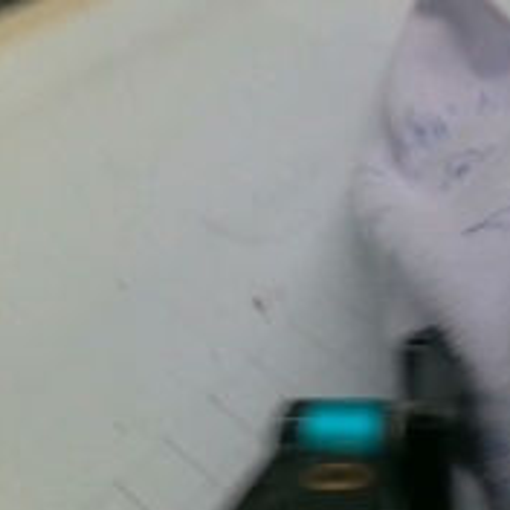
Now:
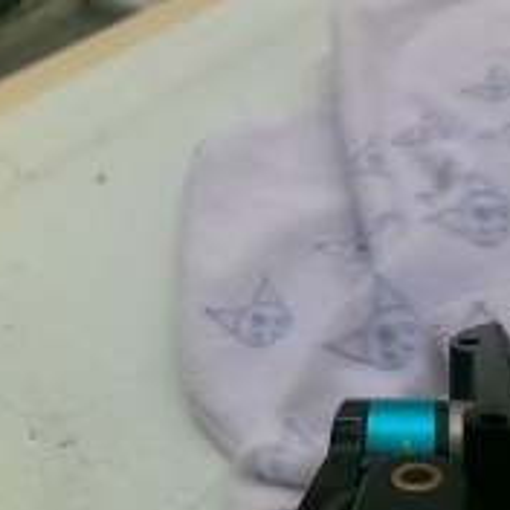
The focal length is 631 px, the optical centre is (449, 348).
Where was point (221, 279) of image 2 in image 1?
[110, 287]
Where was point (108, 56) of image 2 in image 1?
out of view
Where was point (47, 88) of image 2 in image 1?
out of view
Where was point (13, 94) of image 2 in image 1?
out of view
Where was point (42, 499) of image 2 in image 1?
out of view
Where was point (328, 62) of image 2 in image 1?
[229, 62]
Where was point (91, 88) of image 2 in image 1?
out of view
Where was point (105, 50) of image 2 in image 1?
out of view
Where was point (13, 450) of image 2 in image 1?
out of view
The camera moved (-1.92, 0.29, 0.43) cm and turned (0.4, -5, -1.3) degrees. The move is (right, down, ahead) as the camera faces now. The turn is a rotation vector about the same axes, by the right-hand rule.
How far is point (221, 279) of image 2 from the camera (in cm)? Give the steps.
Same point in image 1: (110, 287)
Lens distortion: small
With the camera's turn undone = (110, 287) rotated by (-0.4, 5, 1.3) degrees = (179, 287)
Disparity in x = 179 - 221 = -42 px
Pixels from centre = 179 - 449 = -270 px
Depth = (focal length * move right - pixels from centre * move ahead) / disparity = (631 * (-1.92) - (-270) * 0.43) / (-42) = (-1211.52 - (-116.1)) / (-42) = -1095.42 / (-42) = 26.1 cm
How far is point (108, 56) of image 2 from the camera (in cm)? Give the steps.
Same point in image 1: out of view, so can't triangulate
Estimated depth ≈ 36.4 cm
